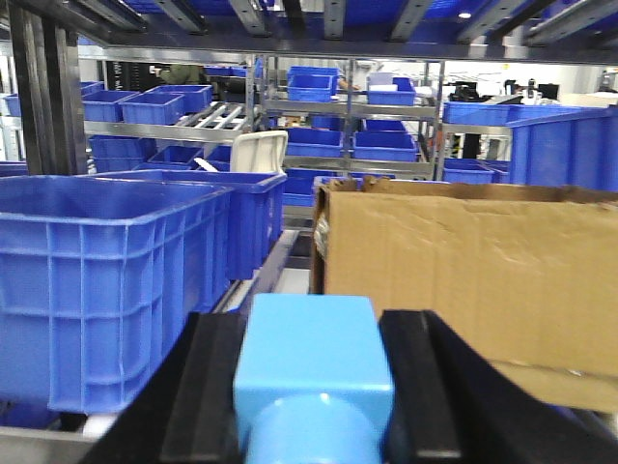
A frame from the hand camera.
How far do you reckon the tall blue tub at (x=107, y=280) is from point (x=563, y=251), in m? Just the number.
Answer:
0.396
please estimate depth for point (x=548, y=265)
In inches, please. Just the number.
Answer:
17.0
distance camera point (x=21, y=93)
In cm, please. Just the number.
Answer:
89.3
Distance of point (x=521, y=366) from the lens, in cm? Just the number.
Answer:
44.7
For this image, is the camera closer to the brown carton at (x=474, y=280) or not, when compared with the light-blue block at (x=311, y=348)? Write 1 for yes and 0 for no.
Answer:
0
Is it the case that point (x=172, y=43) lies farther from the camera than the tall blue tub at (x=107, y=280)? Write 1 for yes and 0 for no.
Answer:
1
